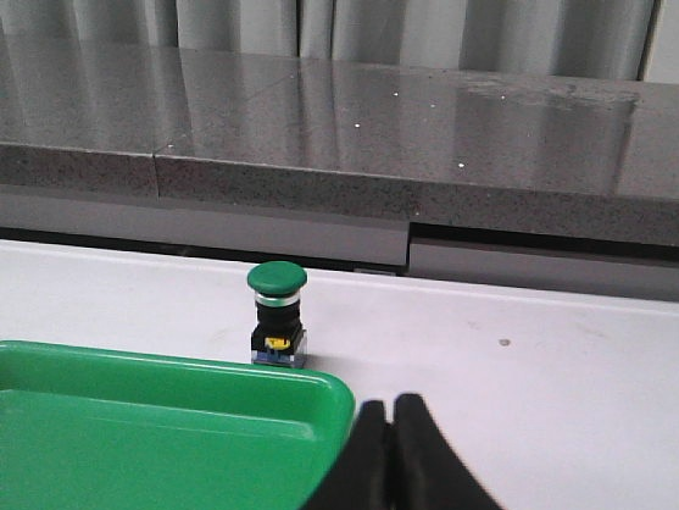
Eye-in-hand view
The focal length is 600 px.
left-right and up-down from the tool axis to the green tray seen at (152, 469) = Left 13 cm; down 15 cm.
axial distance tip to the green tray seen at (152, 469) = 18 cm.
